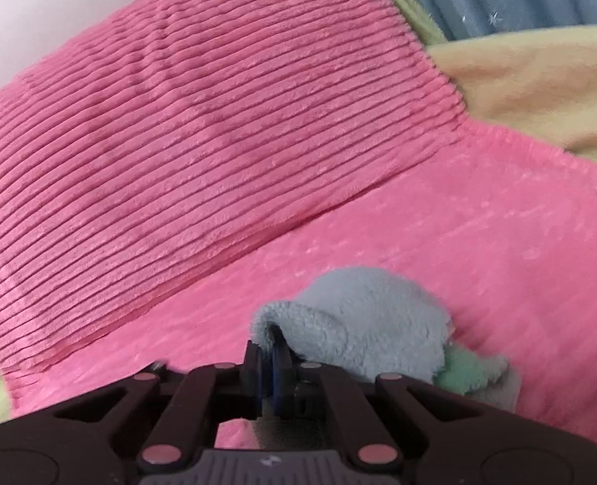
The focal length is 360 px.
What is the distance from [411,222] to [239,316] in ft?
0.68

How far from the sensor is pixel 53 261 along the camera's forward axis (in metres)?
0.42

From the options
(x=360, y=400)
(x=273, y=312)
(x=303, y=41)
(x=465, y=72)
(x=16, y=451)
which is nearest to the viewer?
(x=16, y=451)

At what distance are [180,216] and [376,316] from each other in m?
0.38

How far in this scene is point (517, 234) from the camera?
0.979ft

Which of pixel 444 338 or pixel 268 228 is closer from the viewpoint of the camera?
pixel 444 338

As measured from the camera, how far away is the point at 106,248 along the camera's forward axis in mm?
445

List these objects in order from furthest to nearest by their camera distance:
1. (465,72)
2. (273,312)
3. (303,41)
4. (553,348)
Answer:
(303,41), (465,72), (553,348), (273,312)

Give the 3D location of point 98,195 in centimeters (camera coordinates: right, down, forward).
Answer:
(-26.0, -6.5, 43.6)

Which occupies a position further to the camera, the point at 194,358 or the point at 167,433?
the point at 194,358

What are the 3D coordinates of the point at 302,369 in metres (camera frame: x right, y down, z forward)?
(0.001, 0.034, 0.097)

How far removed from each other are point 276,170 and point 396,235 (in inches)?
7.81

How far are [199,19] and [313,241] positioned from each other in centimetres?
37.3

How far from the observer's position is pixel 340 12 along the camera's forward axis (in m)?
0.52

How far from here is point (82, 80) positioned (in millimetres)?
427

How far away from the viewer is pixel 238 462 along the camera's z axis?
5.4 centimetres

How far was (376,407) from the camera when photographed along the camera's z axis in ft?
0.26

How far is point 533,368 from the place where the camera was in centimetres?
18.2

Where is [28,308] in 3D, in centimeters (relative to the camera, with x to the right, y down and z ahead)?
(-37.6, 8.8, 41.7)

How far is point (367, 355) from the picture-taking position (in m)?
0.12

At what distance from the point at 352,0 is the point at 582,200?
46.3 cm

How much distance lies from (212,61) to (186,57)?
3.8 cm
